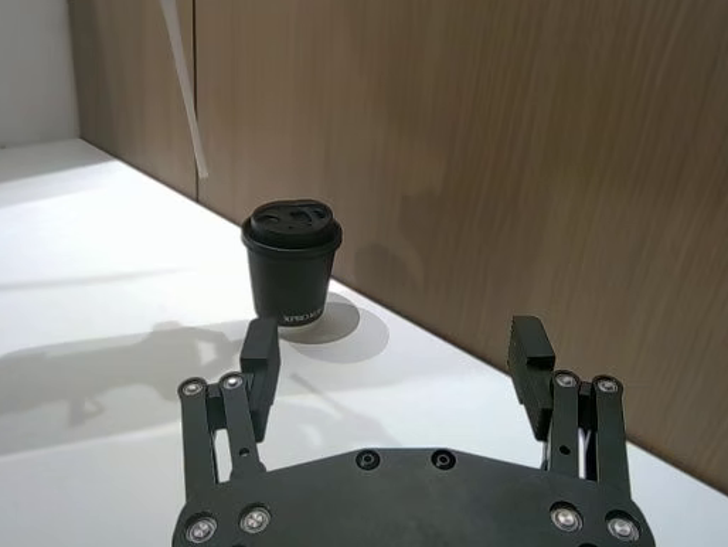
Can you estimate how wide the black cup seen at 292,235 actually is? Roughly 0.070 meters
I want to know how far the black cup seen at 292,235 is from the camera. Roughly 0.460 meters
